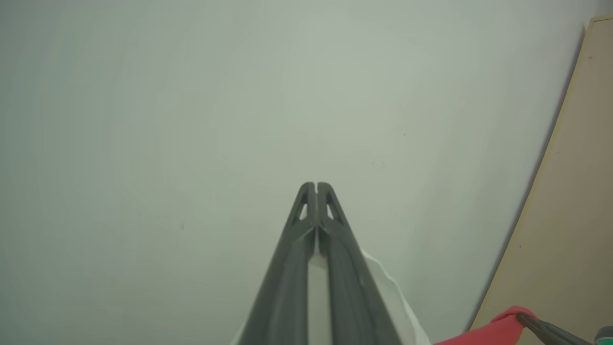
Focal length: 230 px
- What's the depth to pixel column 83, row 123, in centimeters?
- 36.6 cm
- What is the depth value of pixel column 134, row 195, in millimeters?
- 422 mm
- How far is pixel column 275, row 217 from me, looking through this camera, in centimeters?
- 55.7 cm
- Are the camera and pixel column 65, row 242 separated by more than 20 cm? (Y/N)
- Y
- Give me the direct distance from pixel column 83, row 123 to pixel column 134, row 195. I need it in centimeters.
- 14.4 cm
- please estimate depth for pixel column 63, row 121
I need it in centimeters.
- 35.4 cm
